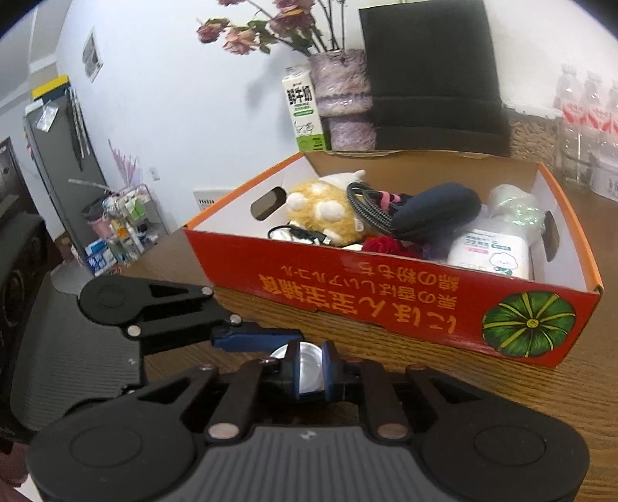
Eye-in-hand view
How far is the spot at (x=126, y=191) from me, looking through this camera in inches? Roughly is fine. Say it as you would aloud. sixty-one inches
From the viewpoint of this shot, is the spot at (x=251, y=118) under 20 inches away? no
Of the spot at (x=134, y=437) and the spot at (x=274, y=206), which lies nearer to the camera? the spot at (x=134, y=437)
